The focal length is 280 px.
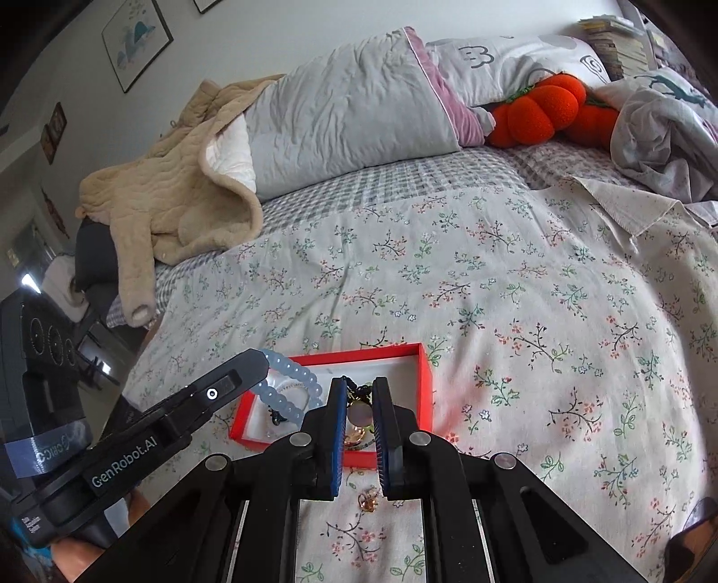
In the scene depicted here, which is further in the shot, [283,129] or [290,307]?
[283,129]

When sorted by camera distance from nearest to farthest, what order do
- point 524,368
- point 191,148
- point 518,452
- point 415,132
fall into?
point 518,452, point 524,368, point 415,132, point 191,148

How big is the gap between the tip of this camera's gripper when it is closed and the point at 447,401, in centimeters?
14.2

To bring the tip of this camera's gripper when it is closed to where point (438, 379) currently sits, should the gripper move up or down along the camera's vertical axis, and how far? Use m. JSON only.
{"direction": "down", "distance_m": 0.025}

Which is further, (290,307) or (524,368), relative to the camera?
(290,307)

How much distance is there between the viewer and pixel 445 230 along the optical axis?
0.40 metres

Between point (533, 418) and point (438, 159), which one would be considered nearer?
point (533, 418)

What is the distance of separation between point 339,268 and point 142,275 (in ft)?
2.50

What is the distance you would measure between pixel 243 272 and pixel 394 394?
1.471ft

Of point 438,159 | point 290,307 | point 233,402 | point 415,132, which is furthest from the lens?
point 438,159

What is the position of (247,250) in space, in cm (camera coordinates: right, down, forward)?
(-23.5, -13.6, 53.3)

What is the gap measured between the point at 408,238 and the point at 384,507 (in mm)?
368

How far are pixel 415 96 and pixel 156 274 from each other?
102.3 cm

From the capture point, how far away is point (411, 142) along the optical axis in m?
0.57

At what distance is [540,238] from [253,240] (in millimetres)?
530

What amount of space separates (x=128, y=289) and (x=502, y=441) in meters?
1.04

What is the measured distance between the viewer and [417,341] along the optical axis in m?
0.29

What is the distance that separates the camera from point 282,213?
0.62m

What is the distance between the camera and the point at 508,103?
495 mm

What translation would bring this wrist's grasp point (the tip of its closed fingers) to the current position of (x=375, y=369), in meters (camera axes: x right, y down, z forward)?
(0.012, 0.010, 0.110)

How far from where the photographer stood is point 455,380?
24.9 centimetres

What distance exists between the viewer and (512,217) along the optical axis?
36.0cm

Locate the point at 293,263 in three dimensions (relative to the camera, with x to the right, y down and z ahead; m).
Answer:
(-0.122, -0.097, 0.492)

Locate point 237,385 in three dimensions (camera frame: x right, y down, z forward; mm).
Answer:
(-64, 36, 130)

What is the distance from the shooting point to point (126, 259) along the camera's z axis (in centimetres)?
70.1

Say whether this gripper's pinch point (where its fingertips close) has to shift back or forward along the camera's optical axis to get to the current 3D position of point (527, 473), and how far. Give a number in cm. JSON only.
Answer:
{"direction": "back", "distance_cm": 7.1}

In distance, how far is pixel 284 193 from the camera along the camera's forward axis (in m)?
0.75
